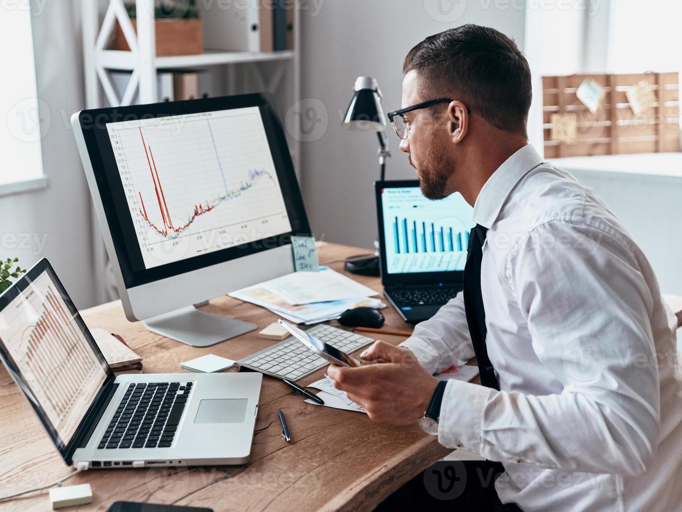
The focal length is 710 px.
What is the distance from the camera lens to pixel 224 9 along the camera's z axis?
2.84 metres

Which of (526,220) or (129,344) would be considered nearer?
(526,220)

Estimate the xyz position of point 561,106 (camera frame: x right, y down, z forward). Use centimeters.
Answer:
(78, -53, 252)

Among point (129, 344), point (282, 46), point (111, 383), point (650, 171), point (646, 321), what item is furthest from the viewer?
point (282, 46)

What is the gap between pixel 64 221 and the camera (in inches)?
102

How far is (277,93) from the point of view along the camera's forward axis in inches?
122

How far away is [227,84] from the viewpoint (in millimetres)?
3155

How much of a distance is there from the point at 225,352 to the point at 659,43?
202 centimetres

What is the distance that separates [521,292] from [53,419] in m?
0.66

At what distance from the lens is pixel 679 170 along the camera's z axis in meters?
2.29

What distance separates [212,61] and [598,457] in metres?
2.15

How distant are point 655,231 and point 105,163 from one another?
1.79 m

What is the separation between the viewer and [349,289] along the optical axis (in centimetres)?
178

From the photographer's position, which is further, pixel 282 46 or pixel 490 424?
pixel 282 46

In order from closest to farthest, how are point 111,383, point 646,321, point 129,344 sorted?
point 646,321, point 111,383, point 129,344

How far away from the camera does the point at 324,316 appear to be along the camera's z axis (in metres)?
1.60

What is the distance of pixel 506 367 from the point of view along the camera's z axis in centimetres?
114

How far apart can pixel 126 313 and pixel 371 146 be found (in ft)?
6.03

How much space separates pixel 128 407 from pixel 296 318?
21.0 inches

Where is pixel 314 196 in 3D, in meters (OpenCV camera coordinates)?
(-0.12, -0.27, 3.26)

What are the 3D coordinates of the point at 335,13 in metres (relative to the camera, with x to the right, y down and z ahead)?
(-0.02, -1.01, 2.98)

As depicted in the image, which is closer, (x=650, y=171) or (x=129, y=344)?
(x=129, y=344)

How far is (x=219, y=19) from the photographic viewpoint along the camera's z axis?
285cm
